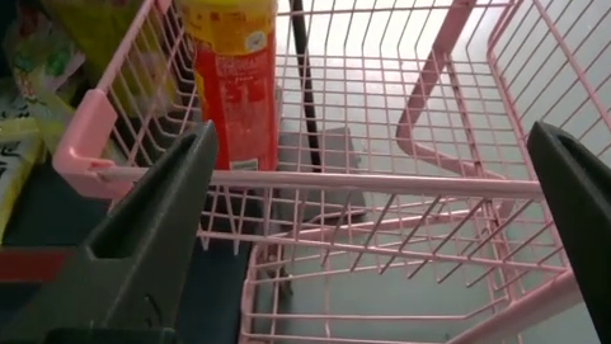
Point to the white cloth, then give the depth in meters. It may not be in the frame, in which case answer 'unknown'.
unknown
For this image, is the camera closer to the surface at <97, 276> or not, when compared with the surface at <40, 99>?
yes
Please verify whether the lens is less than 0.8 meters from the surface at <12, 145>.
yes
